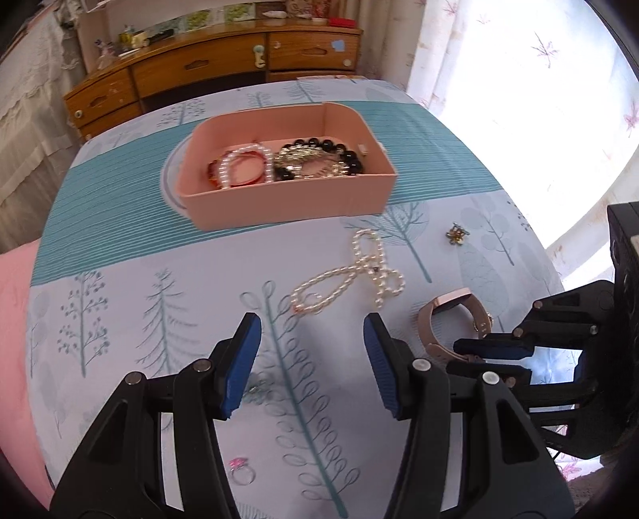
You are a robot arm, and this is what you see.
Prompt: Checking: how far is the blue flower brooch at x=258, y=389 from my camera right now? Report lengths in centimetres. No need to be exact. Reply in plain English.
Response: Roughly 14 cm.

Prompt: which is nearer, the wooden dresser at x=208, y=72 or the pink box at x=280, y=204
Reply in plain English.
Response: Going with the pink box.

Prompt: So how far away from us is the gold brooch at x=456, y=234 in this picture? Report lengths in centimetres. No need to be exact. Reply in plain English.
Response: Close to 20 cm.

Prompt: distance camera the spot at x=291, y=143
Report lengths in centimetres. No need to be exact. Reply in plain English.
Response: Estimated at 24 cm.

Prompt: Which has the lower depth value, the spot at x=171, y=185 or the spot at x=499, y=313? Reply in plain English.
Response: The spot at x=499, y=313 is in front.

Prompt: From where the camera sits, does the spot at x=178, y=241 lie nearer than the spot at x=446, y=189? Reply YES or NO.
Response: YES.

